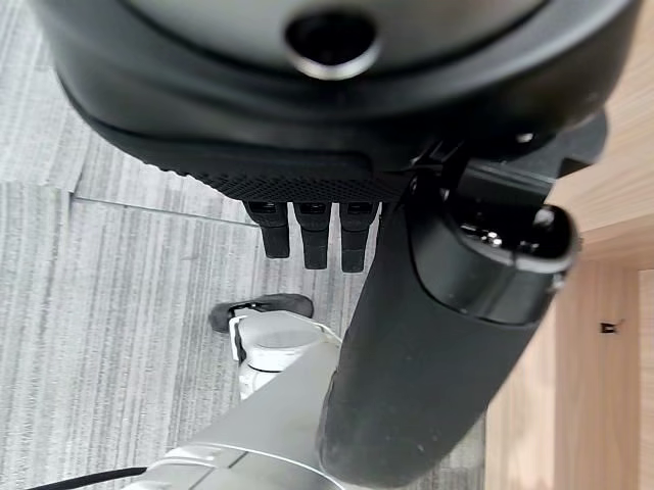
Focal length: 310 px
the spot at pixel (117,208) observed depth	21.4 inches
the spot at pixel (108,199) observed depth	21.3 inches
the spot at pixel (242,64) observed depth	1.7 inches
